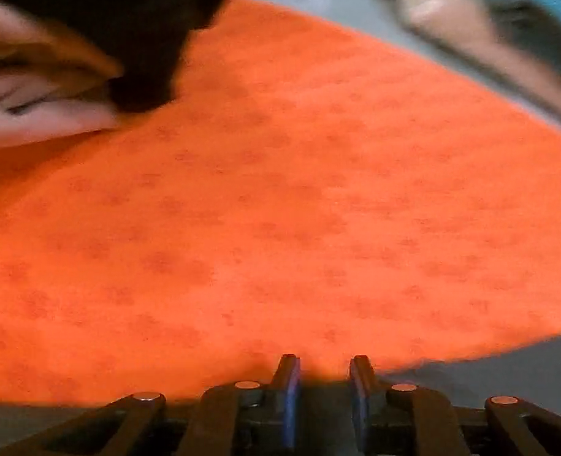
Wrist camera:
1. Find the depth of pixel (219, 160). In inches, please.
Roughly 8.7in from the viewpoint.
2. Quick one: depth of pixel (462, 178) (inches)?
Somewhere near 11.0in.
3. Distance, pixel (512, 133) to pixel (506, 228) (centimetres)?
That's roughly 11.4cm.
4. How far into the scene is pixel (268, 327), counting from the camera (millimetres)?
The camera is 185mm from pixel (268, 327).
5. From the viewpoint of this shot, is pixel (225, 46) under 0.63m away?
yes
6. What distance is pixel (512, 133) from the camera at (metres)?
Maybe 0.340m.
